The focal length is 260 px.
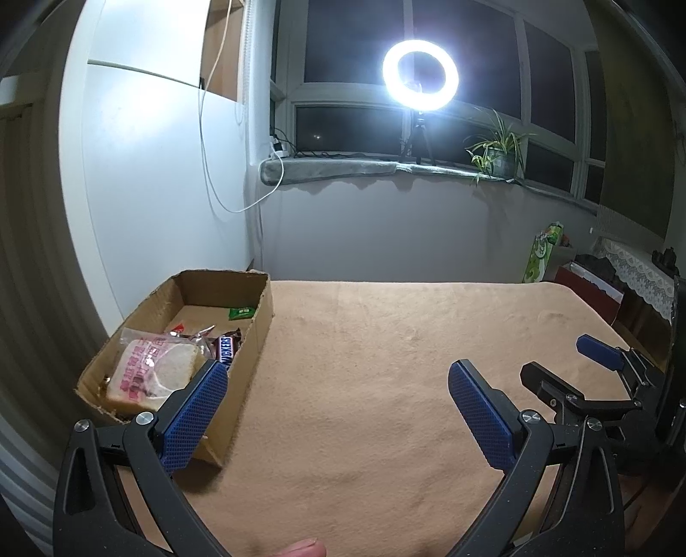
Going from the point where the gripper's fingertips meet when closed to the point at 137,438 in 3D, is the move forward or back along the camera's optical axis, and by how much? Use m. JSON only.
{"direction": "back", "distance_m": 0.081}

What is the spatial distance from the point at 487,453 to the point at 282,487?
18.0 centimetres

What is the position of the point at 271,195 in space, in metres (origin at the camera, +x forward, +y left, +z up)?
(0.793, 0.215, 0.288)

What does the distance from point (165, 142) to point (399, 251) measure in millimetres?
770

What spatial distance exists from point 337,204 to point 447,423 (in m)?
0.72

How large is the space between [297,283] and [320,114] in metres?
1.33

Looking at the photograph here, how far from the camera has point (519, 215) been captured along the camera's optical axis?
2.745 feet

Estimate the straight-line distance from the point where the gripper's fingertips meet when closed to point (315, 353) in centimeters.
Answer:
19.6

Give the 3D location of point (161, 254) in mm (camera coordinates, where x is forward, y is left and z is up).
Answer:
(353, 283, 49)

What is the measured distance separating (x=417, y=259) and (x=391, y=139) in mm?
942

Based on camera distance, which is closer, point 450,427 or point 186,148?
point 450,427

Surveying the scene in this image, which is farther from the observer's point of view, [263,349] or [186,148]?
[186,148]

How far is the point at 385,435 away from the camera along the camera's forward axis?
0.713 feet

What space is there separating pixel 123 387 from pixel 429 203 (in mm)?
902

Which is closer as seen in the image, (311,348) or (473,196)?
(311,348)

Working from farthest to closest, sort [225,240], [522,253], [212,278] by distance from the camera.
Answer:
[522,253]
[225,240]
[212,278]

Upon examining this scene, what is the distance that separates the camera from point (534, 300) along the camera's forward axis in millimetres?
429

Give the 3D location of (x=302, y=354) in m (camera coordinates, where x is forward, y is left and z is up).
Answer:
(0.316, 0.044, -0.085)

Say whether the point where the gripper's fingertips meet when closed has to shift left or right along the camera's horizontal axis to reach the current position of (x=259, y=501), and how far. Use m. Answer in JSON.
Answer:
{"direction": "left", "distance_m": 0.064}

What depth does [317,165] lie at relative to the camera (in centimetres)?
75.5

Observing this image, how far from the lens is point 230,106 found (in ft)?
1.75

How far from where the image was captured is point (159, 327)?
1.033 ft

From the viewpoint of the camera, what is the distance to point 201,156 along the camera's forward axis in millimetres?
446

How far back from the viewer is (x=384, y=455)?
19.9 cm

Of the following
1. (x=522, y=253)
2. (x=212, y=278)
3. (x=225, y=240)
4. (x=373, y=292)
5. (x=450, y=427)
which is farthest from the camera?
(x=522, y=253)

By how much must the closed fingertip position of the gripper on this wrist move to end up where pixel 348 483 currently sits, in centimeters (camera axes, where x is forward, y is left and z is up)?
(4.4, -0.9, -13.0)

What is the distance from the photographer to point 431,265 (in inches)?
36.16
